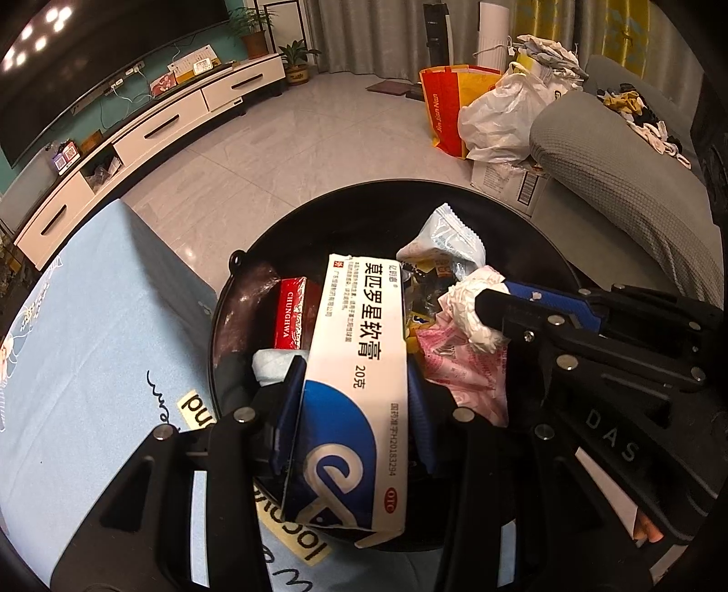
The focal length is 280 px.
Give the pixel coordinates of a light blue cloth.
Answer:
(91, 319)

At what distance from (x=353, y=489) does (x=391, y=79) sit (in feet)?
7.340

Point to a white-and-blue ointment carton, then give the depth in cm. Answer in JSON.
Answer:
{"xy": [360, 346], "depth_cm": 11.4}

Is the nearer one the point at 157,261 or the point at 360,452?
the point at 360,452

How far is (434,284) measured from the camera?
0.237 metres

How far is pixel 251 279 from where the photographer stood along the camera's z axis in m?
0.172

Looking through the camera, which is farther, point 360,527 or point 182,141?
point 182,141

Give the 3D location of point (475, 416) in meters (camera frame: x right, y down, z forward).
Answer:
(0.038, 0.038, 0.074)

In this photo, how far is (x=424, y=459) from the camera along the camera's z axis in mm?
71

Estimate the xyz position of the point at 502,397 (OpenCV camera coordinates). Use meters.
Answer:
(0.103, 0.072, 0.163)

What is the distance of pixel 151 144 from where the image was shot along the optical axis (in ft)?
3.659

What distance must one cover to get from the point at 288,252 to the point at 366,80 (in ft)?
6.800

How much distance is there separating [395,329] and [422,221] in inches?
4.85

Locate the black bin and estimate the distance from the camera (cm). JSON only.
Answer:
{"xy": [237, 292], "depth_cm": 16.0}

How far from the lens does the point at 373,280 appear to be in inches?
5.35

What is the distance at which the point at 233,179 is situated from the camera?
1011 millimetres

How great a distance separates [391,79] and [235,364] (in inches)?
85.01

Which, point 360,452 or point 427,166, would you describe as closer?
point 360,452

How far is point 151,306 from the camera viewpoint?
0.545 feet

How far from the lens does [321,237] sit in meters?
0.206
